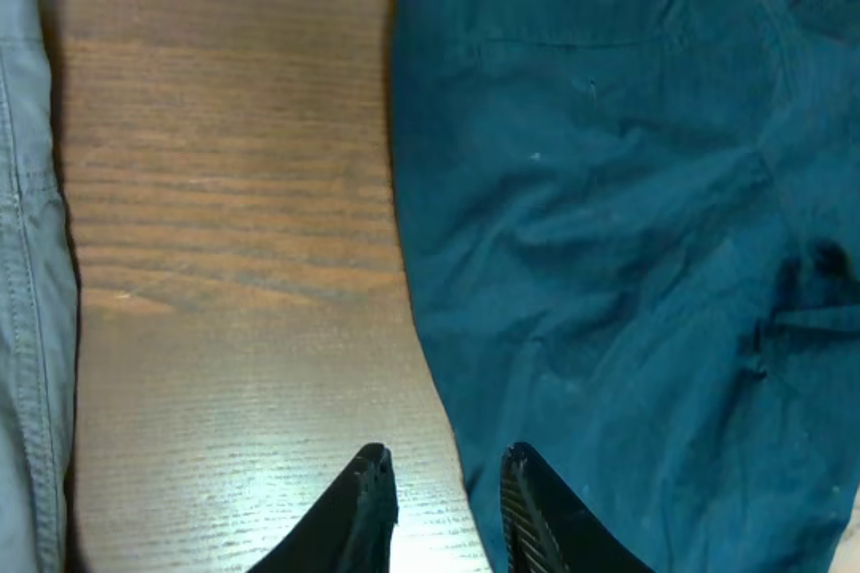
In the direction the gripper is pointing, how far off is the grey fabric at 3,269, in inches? 5.4 inches
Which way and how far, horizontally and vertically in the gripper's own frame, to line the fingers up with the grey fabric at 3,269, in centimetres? 19.7 centimetres left / 2.1 centimetres down
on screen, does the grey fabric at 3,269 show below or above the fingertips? above
